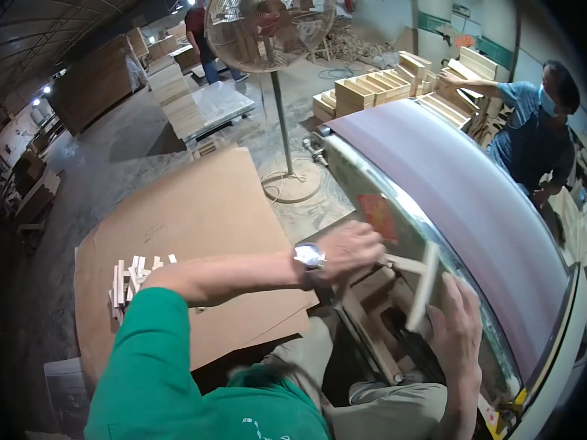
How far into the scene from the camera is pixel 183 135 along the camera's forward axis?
176.6 cm

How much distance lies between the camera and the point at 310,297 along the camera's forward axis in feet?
1.883

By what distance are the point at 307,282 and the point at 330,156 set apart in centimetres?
45.9

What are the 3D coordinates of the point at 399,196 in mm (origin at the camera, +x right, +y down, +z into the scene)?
(254, -57, 495)

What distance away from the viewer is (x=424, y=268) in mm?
324

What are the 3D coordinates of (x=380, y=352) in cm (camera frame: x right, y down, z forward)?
(23.7, 34.1, 48.5)

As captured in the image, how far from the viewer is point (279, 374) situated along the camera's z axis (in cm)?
43.4

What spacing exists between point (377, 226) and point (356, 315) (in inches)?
9.70

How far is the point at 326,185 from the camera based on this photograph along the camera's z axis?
4.894 feet

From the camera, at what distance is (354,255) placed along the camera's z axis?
311 millimetres

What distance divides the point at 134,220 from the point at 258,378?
84.9 centimetres

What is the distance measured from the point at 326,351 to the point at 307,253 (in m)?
0.414

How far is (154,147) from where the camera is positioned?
6.952 ft

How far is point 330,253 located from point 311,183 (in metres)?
1.228

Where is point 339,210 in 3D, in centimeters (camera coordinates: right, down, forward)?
(28.2, -6.0, 134.9)

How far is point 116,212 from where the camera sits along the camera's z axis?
3.032ft

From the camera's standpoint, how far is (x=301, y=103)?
2168 millimetres
